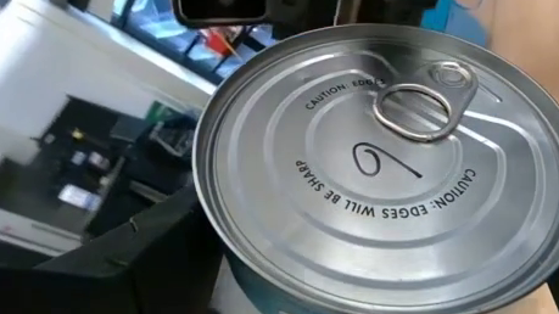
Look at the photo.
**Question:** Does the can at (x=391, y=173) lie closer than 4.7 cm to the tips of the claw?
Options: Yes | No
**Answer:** Yes

